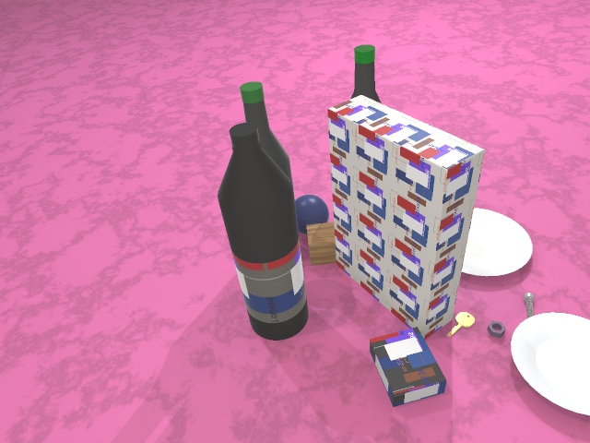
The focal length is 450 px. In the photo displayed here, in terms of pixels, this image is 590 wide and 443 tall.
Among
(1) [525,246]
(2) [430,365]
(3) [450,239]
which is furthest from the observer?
(1) [525,246]

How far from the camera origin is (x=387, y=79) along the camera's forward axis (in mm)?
1280

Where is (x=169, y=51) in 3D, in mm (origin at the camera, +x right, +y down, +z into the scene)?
(-466, -630, 1667)

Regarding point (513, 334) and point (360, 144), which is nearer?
point (360, 144)

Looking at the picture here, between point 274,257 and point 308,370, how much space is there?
0.172 meters

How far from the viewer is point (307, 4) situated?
196.9 cm

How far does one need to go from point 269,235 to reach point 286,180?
66 millimetres

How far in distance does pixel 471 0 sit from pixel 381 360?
5.577ft

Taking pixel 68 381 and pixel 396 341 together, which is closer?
pixel 396 341

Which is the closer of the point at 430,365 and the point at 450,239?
the point at 450,239

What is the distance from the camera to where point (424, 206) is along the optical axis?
0.490 meters

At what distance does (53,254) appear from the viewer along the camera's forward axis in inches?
32.91

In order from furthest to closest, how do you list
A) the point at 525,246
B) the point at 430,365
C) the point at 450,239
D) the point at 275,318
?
the point at 525,246 → the point at 275,318 → the point at 430,365 → the point at 450,239

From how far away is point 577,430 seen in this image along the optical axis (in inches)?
19.96

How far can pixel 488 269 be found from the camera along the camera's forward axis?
685mm

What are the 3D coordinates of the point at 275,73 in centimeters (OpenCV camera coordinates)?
(-6.2, -46.0, 140.1)

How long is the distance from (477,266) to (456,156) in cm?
30.4

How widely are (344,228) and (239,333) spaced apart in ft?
0.712

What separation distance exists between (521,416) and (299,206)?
1.424 ft

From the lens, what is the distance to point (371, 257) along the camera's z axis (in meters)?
0.635

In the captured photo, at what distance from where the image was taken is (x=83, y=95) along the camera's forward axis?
1419mm

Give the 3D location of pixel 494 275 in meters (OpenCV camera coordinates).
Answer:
(0.297, 0.080, 0.670)

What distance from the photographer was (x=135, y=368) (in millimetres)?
628
